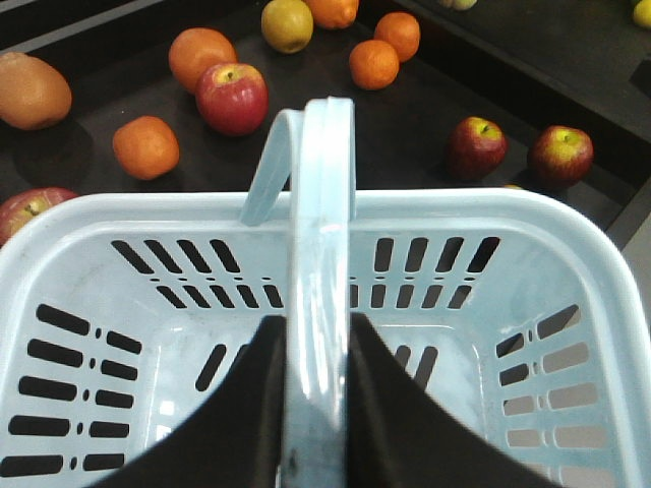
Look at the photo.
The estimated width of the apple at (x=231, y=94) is 9.0 centimeters.
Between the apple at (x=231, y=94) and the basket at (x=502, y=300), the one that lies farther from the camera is the apple.
